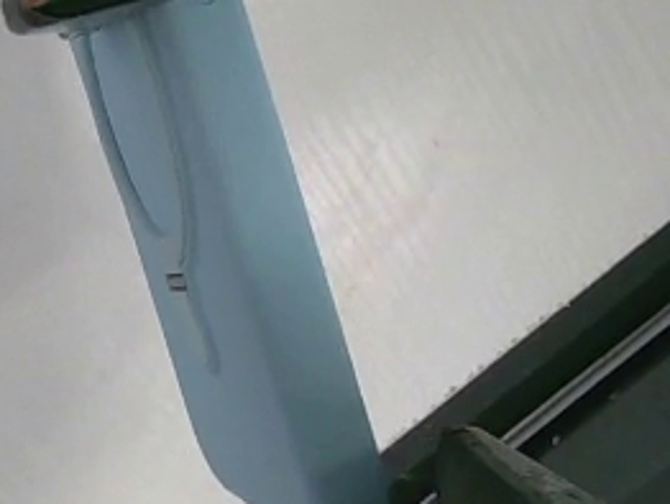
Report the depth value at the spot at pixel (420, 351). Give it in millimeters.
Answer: about 321 millimetres
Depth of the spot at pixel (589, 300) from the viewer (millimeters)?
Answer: about 340 millimetres
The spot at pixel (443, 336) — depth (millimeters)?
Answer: about 323 millimetres
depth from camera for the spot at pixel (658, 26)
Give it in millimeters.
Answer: about 331 millimetres
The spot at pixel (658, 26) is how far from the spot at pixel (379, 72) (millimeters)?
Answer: about 93 millimetres
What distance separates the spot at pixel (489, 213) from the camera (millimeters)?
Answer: about 321 millimetres
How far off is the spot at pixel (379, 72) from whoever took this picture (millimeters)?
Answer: about 299 millimetres
